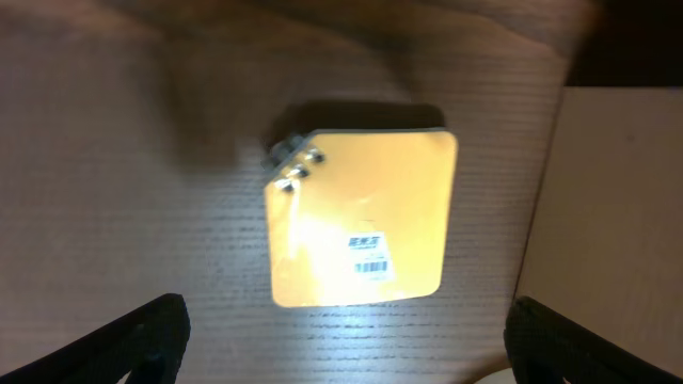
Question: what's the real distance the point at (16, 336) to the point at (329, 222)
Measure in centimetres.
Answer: 15.5

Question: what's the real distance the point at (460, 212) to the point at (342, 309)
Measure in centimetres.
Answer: 7.8

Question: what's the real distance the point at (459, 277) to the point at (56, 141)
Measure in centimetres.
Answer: 19.4

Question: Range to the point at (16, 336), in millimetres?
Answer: 159

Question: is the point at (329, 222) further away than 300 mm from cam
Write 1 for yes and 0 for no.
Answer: 0

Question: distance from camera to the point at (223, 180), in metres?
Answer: 0.150

